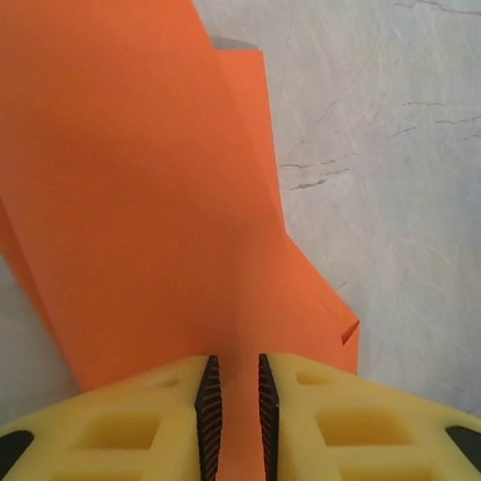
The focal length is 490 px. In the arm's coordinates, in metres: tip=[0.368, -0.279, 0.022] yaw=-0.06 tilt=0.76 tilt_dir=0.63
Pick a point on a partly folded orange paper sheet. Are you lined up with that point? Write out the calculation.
Partly folded orange paper sheet: at (115, 165)
Where the gripper would land, going straight down: (224, 372)
Gap right in the picture: about -0.022 m
Gap up in the picture: about 0.040 m
Picture right, in the arm's axes = (cos(yaw), sin(yaw)) = (cos(-0.06), sin(-0.06)) = (0.998, -0.060)
Picture up, in the arm's axes = (-sin(yaw), cos(yaw)) = (0.060, 0.998)
Move = gap right * picture right + gap up * picture up = -0.022 * (0.998, -0.060) + 0.040 * (0.060, 0.998) = (-0.020, 0.041) m
Goal = tip + move = (0.368, -0.279) + (-0.020, 0.041) = (0.348, -0.238) m
Length of the move = sqrt((-0.020)^2 + 0.041^2) = 0.046 m
Lined up (within 0.02 m)? 0.046 >= 0.02, so no
